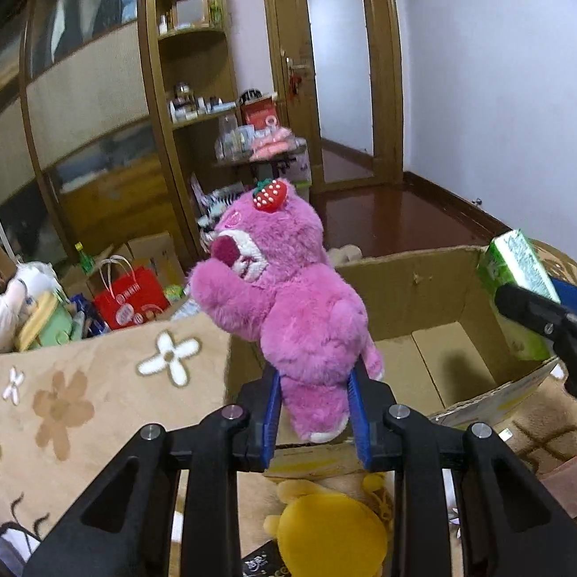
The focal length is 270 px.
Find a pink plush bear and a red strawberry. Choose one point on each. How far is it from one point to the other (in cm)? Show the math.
Pink plush bear: pixel (283, 284), depth ≈ 10.5 cm
Red strawberry: pixel (269, 193), depth ≈ 10.2 cm
Offset in the image plane ≈ 3.6 cm
Depth offset = 10.5 − 10.2 = 0.3 cm
Distance = √(offset in the image plane² + depth offset²) = √(3.6² + 0.3²) = 3.6 cm
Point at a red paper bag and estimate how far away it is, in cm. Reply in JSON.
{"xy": [130, 298], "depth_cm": 72.6}
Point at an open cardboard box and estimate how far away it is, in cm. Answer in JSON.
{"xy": [408, 280], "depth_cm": 25.0}
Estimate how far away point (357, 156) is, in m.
1.796
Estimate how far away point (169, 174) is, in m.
0.960
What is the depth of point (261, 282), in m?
0.103
